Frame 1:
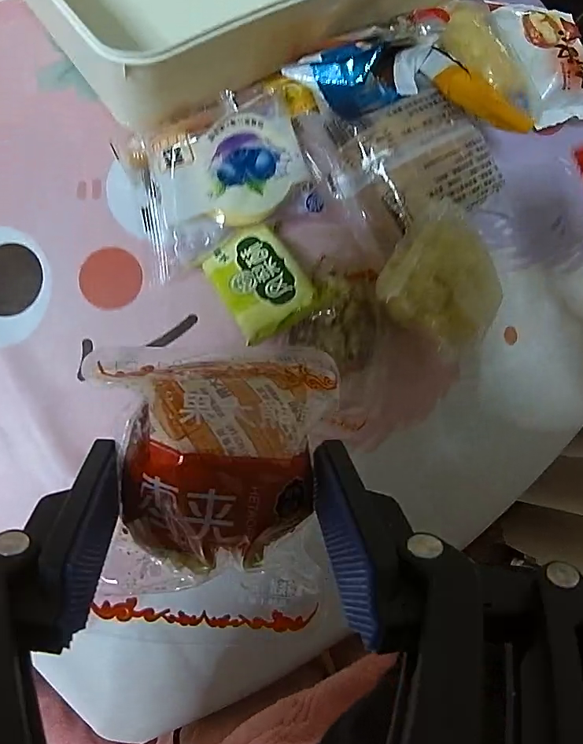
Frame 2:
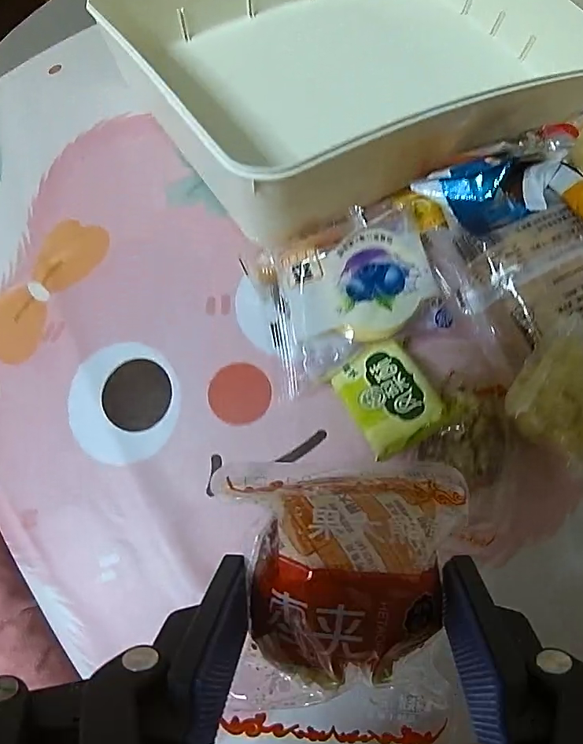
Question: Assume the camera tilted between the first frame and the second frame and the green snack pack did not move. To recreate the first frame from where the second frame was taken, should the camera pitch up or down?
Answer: Down.

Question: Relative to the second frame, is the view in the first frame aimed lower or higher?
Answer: Lower.

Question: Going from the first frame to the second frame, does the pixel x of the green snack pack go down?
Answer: No.

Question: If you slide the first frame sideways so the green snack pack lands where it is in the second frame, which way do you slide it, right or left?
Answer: Right.

